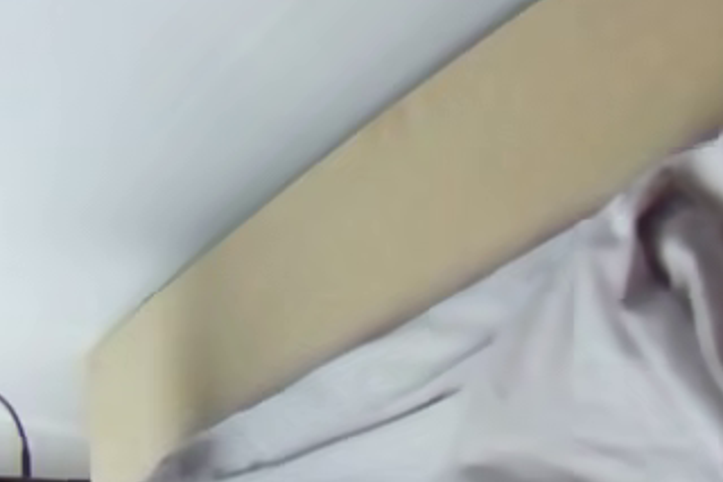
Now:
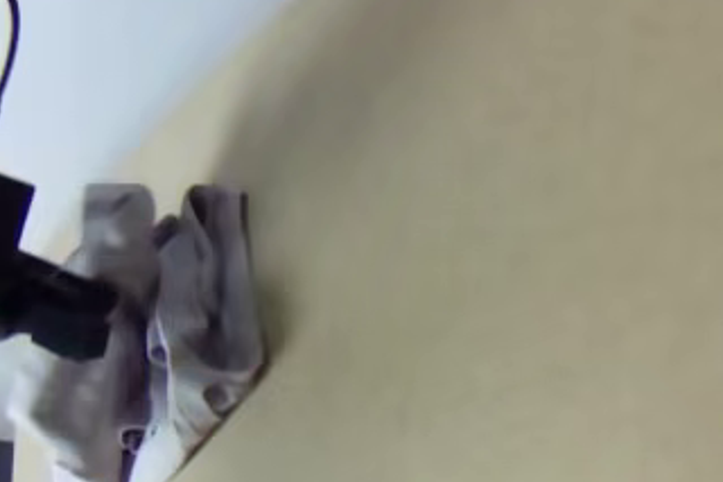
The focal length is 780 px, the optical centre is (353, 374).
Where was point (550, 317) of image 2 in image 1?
out of view
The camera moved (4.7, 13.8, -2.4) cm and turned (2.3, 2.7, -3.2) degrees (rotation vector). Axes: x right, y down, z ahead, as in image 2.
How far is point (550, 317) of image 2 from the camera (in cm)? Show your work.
Same point in image 1: out of view, so can't triangulate
Depth ≈ 33.4 cm
